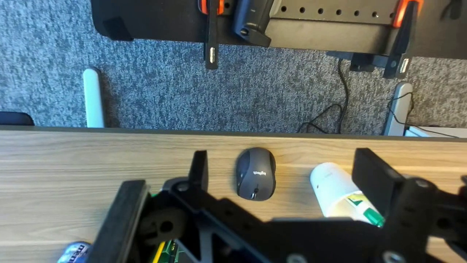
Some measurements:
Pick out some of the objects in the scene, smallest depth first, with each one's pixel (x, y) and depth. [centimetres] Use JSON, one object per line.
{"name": "orange and black clamp", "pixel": [207, 11], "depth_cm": 34.2}
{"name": "white cup", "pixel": [331, 185], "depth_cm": 42.0}
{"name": "black computer mouse", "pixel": [255, 167], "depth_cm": 42.9}

